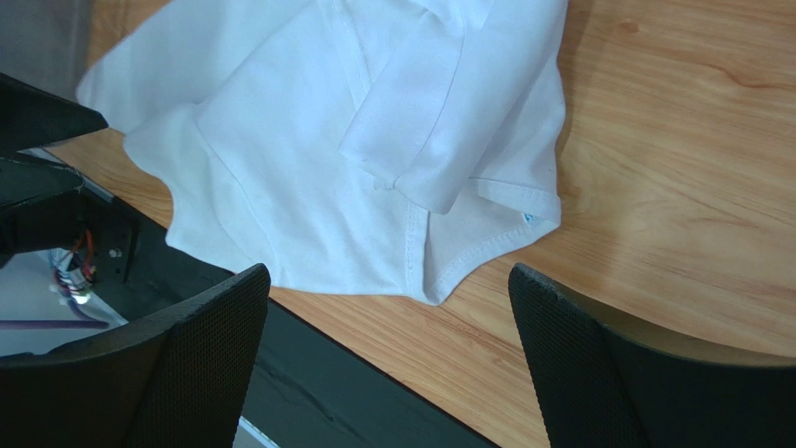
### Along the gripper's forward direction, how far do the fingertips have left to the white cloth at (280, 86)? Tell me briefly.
The white cloth at (280, 86): 7.7 in.

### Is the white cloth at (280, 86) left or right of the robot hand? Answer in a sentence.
I'd say left.

